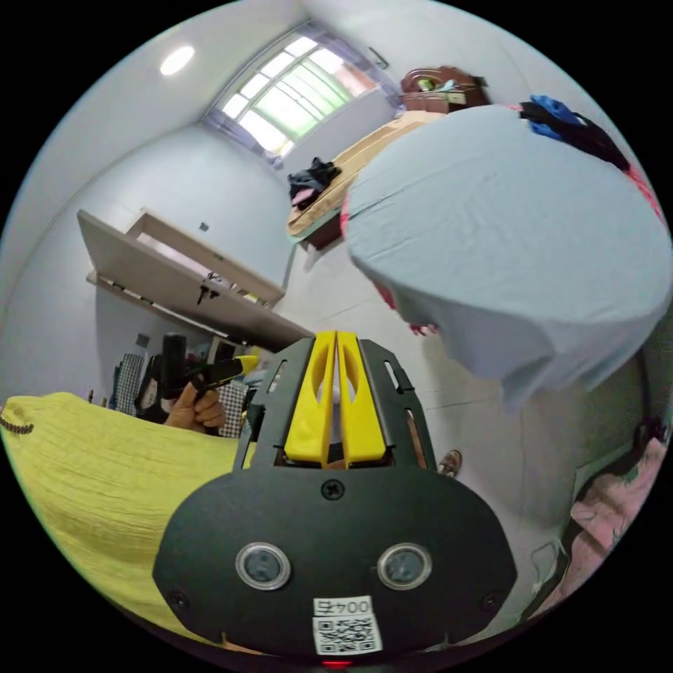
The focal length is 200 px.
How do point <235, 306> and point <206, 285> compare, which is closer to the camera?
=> Should be point <206, 285>.
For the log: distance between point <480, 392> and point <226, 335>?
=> 2.07 m
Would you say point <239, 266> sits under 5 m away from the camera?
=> Yes
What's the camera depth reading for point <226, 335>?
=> I'd say 1.75 m.
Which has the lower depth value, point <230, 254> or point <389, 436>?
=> Point <389, 436> is closest.
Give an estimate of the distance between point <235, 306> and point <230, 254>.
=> About 1.61 m.
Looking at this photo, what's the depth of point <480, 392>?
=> It's about 0.83 m away.
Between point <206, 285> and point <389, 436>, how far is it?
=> Close to 1.33 m.
